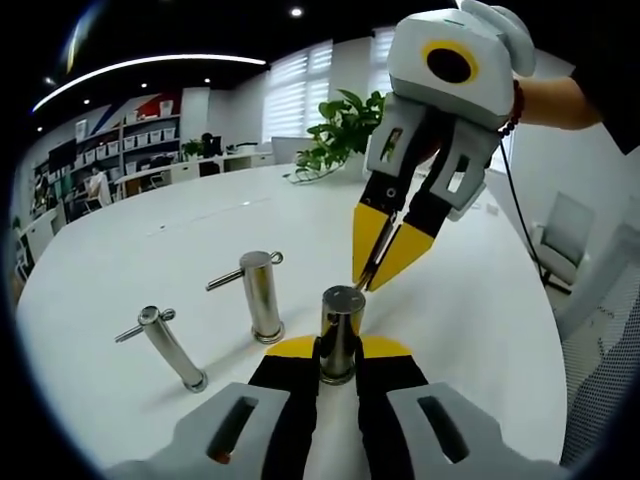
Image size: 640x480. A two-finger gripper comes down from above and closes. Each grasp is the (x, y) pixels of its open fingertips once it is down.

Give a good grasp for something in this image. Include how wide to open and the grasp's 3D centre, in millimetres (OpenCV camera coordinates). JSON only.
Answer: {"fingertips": [[208, 304], [285, 292]], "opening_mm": 53, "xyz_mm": [-56, 37, 126]}

